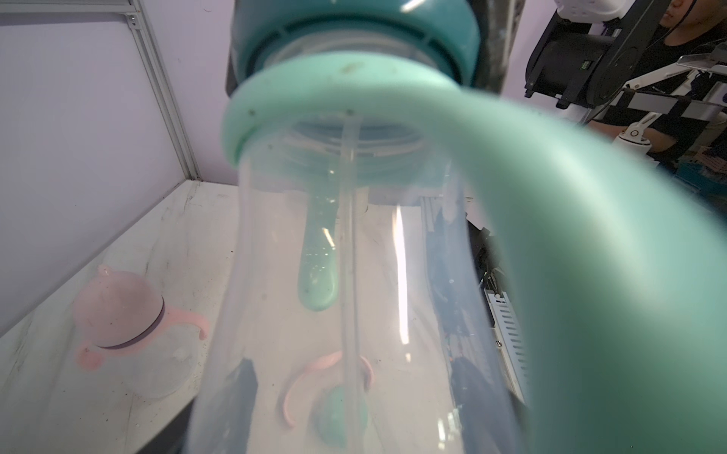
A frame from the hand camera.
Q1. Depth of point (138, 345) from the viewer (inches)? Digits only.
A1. 11.0

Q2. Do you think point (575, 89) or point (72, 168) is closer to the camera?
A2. point (575, 89)

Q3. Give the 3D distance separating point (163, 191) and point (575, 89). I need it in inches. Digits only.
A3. 35.3

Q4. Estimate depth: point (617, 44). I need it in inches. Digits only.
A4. 10.3

